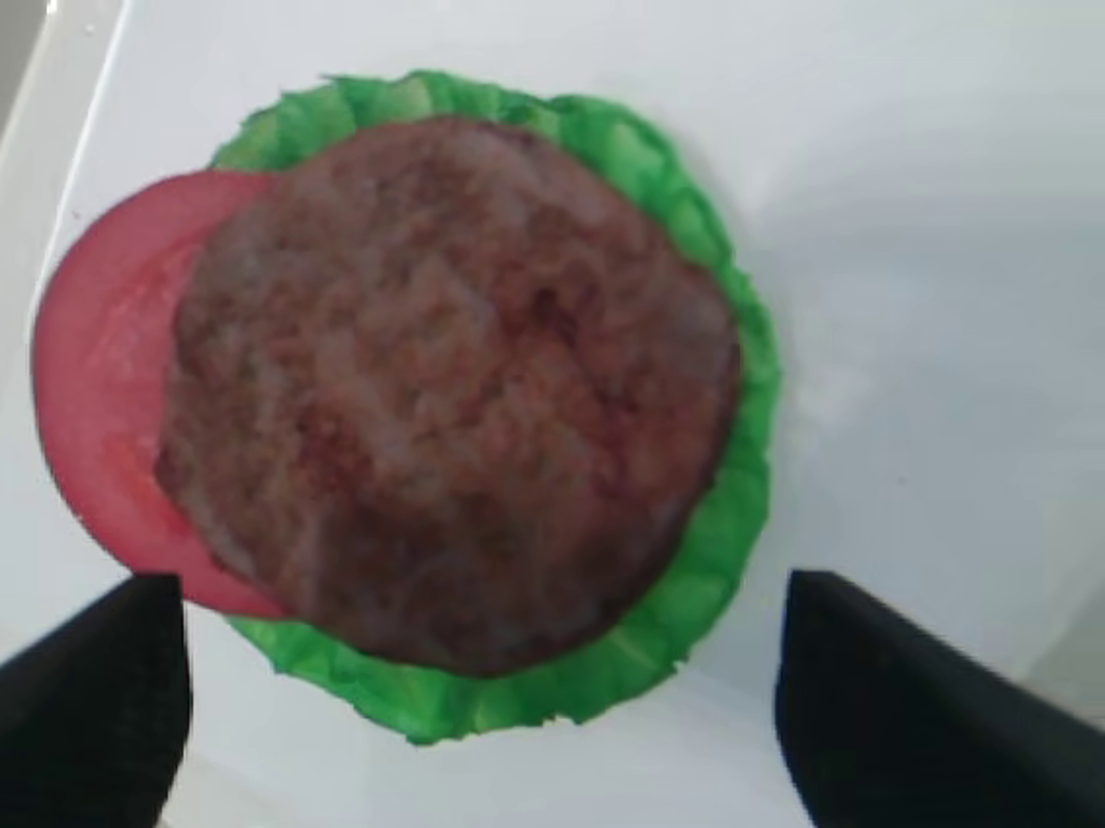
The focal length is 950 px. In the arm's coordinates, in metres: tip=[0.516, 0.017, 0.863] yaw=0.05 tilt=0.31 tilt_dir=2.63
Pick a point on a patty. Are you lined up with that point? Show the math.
Patty: at (451, 379)
Spot straight below the gripper: (518, 578)
Offset right in the image ≈ -0.011 m
Offset up in the image ≈ 0.030 m
Image right, in the arm's axes = (cos(yaw), sin(yaw)) = (cos(0.05), sin(0.05)) = (0.999, 0.050)
Image up, in the arm's axes = (-sin(yaw), cos(yaw)) = (-0.050, 0.999)
Move = offset right * image right + offset up * image up = -0.011 * (0.999, 0.050) + 0.030 * (-0.050, 0.999) = (-0.012, 0.029) m
Goal = tip + move = (0.516, 0.017) + (-0.012, 0.029) = (0.504, 0.046) m
Length of the move = sqrt((-0.012)^2 + 0.029^2) = 0.031 m
Lined up (within 0.02 m)? 0.031 >= 0.02, so no
